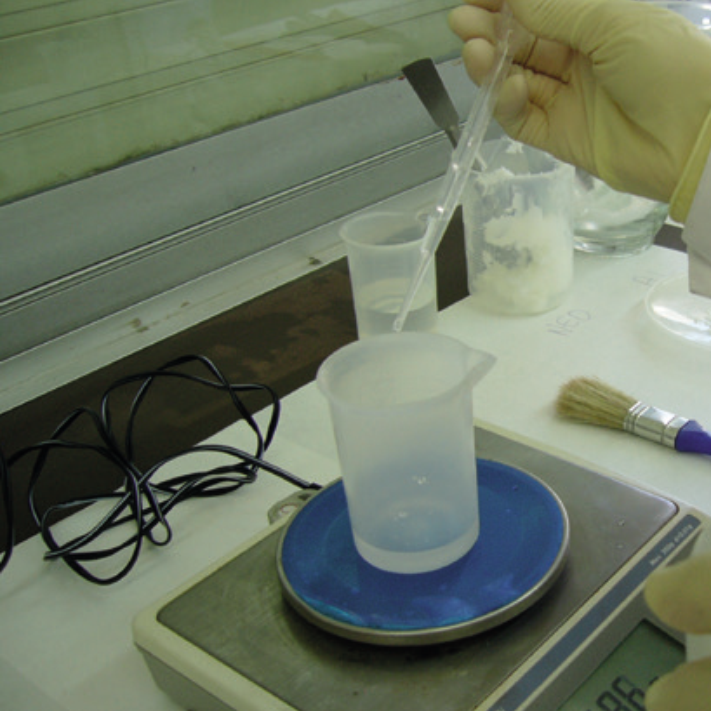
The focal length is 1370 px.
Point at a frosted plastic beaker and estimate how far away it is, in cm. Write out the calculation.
Location: (407, 445)
Opposite edges: (397, 334), (418, 572)
Size in pixels = sqrt((418 - 397)^2 + (572 - 334)^2) = 239 px
Actual size ≈ 8.7 cm
Distance = focal length * actual size / size in pixels = 1370 * 8.7 / 239 = 49.9 cm
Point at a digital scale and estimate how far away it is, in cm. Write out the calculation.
Location: (447, 678)
Opposite edges: (155, 678), (687, 548)
Size in pixels = sqrt((687 - 155)^2 + (678 - 548)^2) = 548 px
Actual size ≈ 19.3 cm
Distance = focal length * actual size / size in pixels = 1370 * 19.3 / 548 = 48.2 cm
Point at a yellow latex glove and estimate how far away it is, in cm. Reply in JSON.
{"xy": [602, 80], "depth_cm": 62.5}
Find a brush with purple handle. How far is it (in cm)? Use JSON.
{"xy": [649, 423], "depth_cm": 62.3}
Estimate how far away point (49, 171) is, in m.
0.721
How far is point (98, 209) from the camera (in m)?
0.733
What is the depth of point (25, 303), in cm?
71.8
